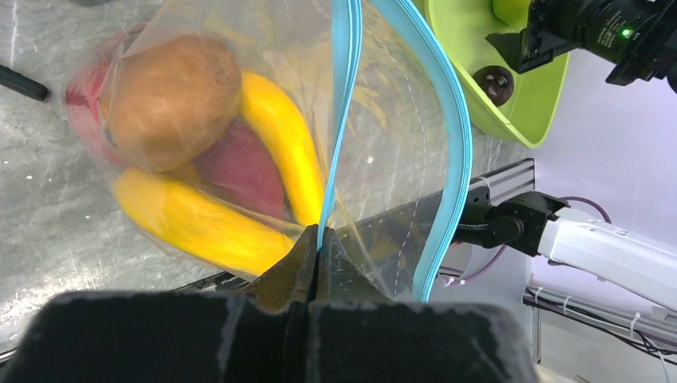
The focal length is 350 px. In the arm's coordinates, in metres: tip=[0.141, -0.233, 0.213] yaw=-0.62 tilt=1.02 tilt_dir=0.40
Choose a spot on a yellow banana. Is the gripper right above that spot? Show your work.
Yellow banana: at (187, 219)
Where the gripper would land: (233, 211)
Error right in the picture ≈ -0.027 m
Error up in the picture ≈ -0.004 m
Picture right, in the arm's axes = (cos(yaw), sin(yaw)) = (cos(-0.62), sin(-0.62)) = (0.814, -0.581)
Picture up, in the arm's axes = (-sin(yaw), cos(yaw)) = (0.581, 0.814)
Move = error right * picture right + error up * picture up = -0.027 * (0.814, -0.581) + (-0.004) * (0.581, 0.814) = (-0.024, 0.012) m
Goal = tip + move = (0.141, -0.233) + (-0.024, 0.012) = (0.117, -0.221) m
Length of the move = sqrt((-0.024)^2 + 0.012^2) = 0.027 m
Lined up (within 0.02 m)? 0.027 >= 0.02, so no
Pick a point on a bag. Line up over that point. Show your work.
Bag: at (269, 119)
Where the gripper would land: (233, 211)
Error right in the picture ≈ 0.026 m
Error up in the picture ≈ 0.060 m
Picture right, in the arm's axes = (cos(yaw), sin(yaw)) = (cos(-0.62), sin(-0.62)) = (0.814, -0.581)
Picture up, in the arm's axes = (-sin(yaw), cos(yaw)) = (0.581, 0.814)
Move = error right * picture right + error up * picture up = 0.026 * (0.814, -0.581) + 0.060 * (0.581, 0.814) = (0.056, 0.034) m
Goal = tip + move = (0.141, -0.233) + (0.056, 0.034) = (0.197, -0.199) m
Length of the move = sqrt(0.056^2 + 0.034^2) = 0.066 m
Already lined up (within 0.02 m)? 0.066 >= 0.02, so no
